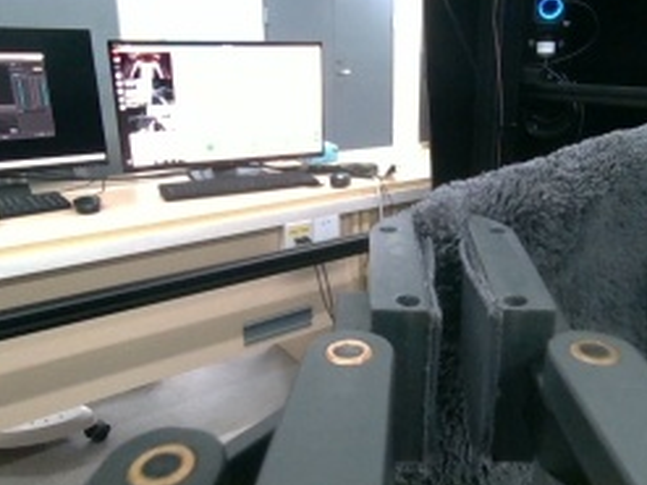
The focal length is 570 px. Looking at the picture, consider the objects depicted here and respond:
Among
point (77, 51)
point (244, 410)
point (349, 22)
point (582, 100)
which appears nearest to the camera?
point (582, 100)

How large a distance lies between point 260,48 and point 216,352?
2.887 feet

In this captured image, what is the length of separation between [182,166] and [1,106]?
0.46 metres

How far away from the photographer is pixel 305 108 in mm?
1800

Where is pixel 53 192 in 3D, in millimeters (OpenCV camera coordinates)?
(-692, -130, 1541)

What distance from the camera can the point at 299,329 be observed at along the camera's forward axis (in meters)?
1.66

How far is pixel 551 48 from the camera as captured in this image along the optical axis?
4.283 feet

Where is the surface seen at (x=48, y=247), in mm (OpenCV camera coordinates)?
(-565, 10, 1238)

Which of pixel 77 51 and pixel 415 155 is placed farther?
pixel 415 155

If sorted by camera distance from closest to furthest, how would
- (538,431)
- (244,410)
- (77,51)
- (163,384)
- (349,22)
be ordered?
(538,431), (77,51), (244,410), (163,384), (349,22)

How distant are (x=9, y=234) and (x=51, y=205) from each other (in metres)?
0.19

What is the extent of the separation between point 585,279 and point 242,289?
1418mm

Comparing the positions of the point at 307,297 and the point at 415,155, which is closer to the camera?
the point at 307,297

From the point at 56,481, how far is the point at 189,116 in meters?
1.06

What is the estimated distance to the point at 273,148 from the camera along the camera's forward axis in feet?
5.90

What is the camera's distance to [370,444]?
0.184 feet

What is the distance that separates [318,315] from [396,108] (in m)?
3.72

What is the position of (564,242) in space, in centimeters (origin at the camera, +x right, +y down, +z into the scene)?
(6.0, 0.0, 13.7)

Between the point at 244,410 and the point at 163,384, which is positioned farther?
the point at 163,384

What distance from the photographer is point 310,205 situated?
1521 mm

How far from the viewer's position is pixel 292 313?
5.358 ft

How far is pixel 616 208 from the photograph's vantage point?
0.15 meters

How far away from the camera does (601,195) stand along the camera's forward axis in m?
0.14
